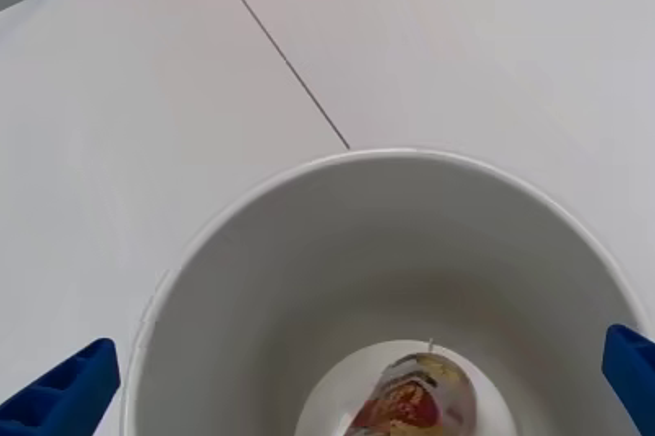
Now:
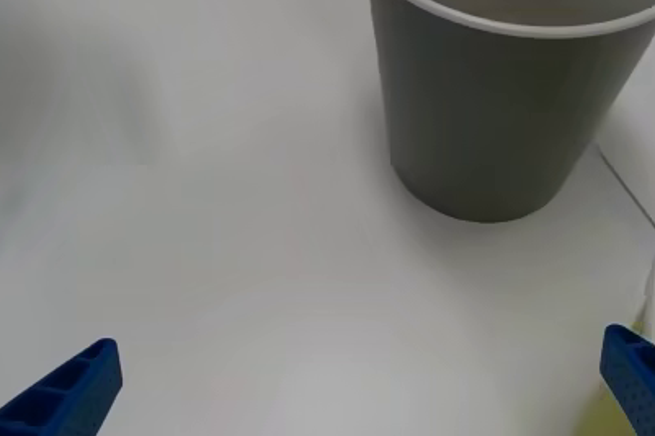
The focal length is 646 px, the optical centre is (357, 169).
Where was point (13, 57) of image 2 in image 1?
out of view
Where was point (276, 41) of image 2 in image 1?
[137, 312]
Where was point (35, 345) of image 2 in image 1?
out of view
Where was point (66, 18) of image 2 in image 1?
out of view
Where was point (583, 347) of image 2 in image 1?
out of view
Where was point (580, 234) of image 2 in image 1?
out of view
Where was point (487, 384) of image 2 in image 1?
out of view
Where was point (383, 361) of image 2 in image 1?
out of view
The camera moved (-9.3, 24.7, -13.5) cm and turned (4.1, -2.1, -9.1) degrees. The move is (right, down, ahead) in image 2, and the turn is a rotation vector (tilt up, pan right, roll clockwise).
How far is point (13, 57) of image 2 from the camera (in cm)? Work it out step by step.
In image 1: out of view, so can't triangulate
Depth ~ 61.1 cm
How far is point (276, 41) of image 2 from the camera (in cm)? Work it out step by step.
In image 1: (137, 312)
Lens distortion: small
Corrected for the turn = (137, 312) rotated by (-4.1, 2.1, 9.1) degrees = (136, 324)
Shift in y = 324 - 41 = 283 px
Pixels from centre = 324 - 169 = 155 px
Depth = (focal length * move down - pixels from centre * move ahead) / shift = (646 * 24.7 - 155 * (-13.5)) / 283 = (15956.2 - (-2092.5)) / 283 = 18048.7 / 283 = 63.8 cm
